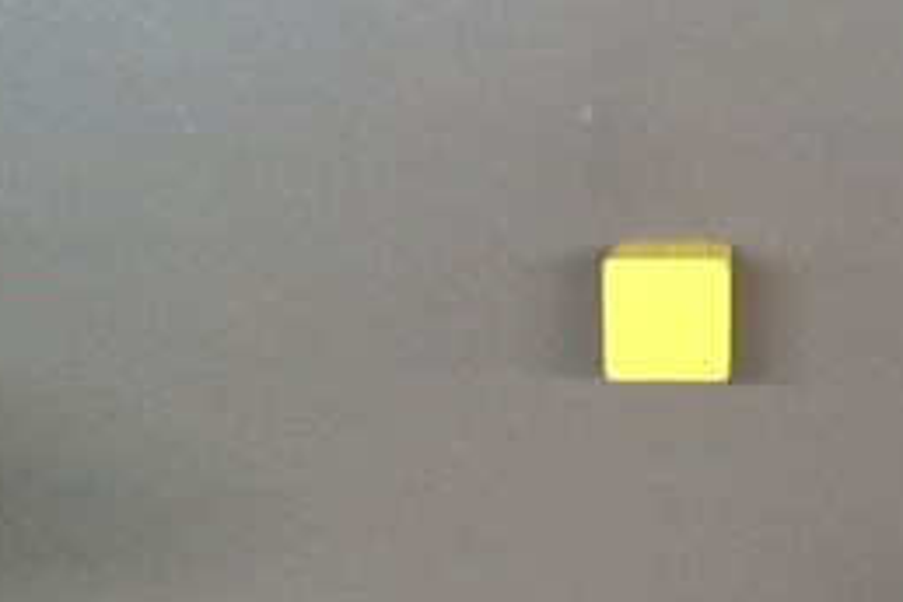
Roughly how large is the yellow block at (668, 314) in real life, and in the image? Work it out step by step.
Actual span ≈ 5.5 cm
Edge pixels: (668, 243), (668, 383)
Span in the image = 383 − 243 = 140 px
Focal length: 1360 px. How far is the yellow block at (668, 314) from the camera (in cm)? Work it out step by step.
Distance from the camera = focal length × actual span / span in the image = 1360 × 5.5 / 140 = 53.4 cm
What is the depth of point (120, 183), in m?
0.59
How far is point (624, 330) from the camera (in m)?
0.54
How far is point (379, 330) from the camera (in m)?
0.60
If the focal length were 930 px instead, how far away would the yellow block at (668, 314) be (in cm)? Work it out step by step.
Distance from the camera = focal length × actual span / span in the image = 930 × 5.5 / 140 = 36.5 cm
